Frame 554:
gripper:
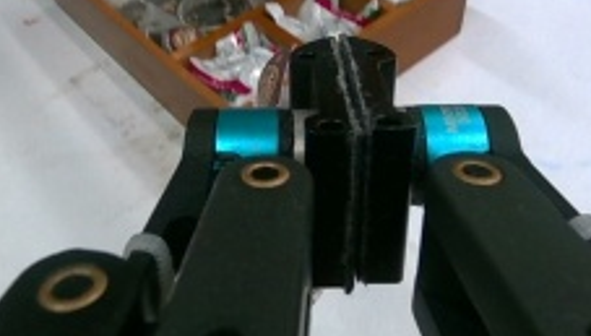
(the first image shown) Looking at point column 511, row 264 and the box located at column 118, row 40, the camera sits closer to point column 511, row 264.
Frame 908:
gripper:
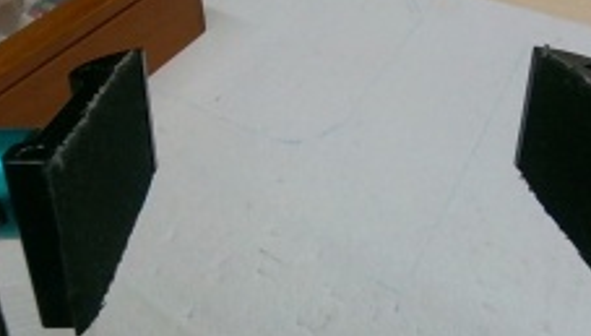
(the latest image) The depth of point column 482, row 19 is thirty-nine centimetres.
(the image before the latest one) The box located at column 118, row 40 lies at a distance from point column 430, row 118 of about thirty-one centimetres.
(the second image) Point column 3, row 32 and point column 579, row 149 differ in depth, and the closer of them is point column 579, row 149.
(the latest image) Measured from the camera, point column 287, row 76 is thirty-five centimetres away.
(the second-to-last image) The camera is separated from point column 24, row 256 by thirty centimetres.
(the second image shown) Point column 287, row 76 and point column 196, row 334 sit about seventeen centimetres from each other.
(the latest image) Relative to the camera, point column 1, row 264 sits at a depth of twenty-seven centimetres.
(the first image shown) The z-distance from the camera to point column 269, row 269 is six centimetres.
